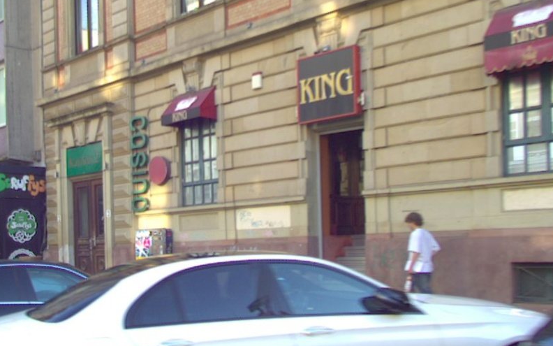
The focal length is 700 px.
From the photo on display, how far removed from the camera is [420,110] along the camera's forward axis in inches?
456

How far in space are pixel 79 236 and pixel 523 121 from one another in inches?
420

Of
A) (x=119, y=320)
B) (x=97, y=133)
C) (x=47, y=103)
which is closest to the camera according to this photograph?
(x=119, y=320)

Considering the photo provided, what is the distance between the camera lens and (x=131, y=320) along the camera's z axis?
14.0 feet

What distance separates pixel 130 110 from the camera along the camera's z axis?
15.8 m

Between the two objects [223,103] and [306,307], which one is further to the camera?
[223,103]

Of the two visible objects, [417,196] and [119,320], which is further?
[417,196]

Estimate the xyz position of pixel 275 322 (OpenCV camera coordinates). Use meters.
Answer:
(-0.01, 0.96, 4.63)

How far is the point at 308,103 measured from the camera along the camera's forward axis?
12538 mm

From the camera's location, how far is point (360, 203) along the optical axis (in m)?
14.8

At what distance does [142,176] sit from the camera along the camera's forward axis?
51.0 ft

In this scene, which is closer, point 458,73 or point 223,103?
point 458,73

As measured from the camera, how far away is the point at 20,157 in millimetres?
18045

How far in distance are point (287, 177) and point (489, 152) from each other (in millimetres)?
3619

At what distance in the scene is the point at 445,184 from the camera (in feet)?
36.8

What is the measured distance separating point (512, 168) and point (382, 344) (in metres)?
6.60

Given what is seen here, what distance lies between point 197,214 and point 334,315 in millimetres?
9832

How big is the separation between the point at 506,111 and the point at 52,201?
11.2 meters

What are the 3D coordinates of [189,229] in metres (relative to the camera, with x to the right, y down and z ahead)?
(-1.82, 1.14, 14.55)

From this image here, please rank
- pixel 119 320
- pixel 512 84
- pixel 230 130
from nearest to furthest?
pixel 119 320, pixel 512 84, pixel 230 130

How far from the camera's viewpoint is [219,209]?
13989 mm

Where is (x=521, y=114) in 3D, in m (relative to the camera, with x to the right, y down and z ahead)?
(3.34, -0.75, 10.76)

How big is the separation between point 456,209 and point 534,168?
119 cm
